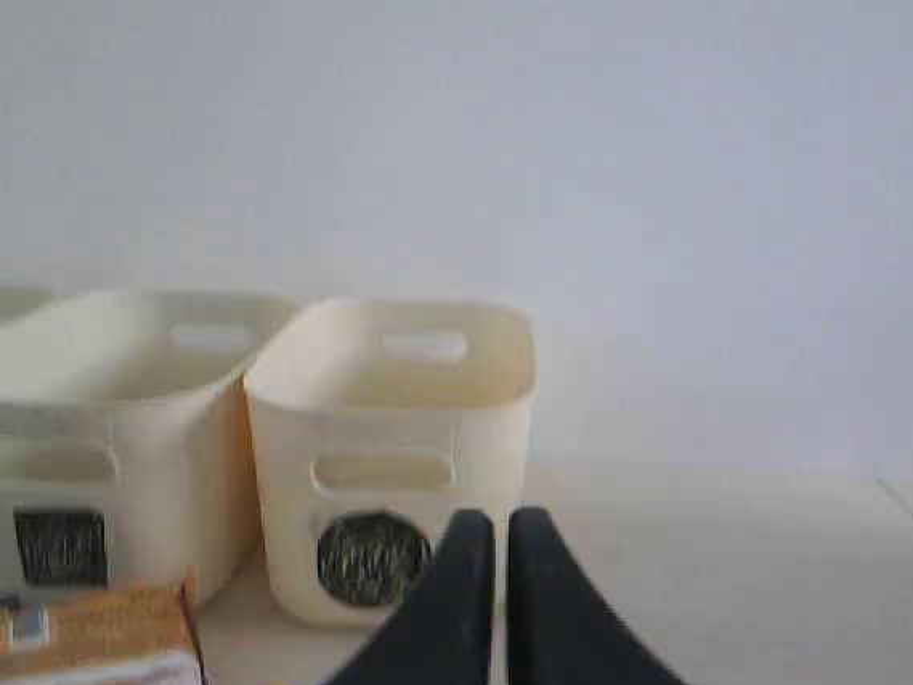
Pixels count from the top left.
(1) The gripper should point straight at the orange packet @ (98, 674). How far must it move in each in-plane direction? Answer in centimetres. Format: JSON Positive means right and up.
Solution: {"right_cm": -18, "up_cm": -19}
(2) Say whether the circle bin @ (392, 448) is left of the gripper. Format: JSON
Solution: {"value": true}
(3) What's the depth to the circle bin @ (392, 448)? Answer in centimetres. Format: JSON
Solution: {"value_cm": 44}
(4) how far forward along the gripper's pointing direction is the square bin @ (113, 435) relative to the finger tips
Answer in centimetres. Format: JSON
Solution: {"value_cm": 29}
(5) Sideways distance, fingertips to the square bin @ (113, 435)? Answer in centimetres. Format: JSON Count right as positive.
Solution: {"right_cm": -21}
